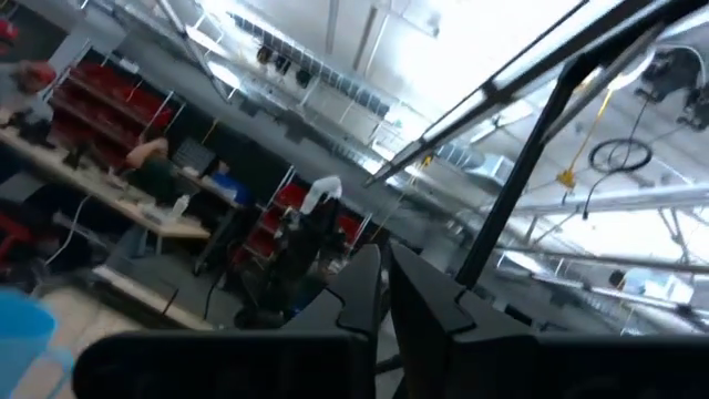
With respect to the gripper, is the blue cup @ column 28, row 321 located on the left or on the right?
I'm going with left.

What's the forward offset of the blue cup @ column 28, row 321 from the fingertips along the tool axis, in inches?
About 7.9 in, forward only.

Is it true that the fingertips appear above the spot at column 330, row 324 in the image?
Yes.

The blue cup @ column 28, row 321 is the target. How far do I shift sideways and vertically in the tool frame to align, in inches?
It's 13.6 in to the left and 7.2 in down in the gripper's frame.

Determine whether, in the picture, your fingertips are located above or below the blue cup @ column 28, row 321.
The fingertips appear above the blue cup @ column 28, row 321 in the picture.

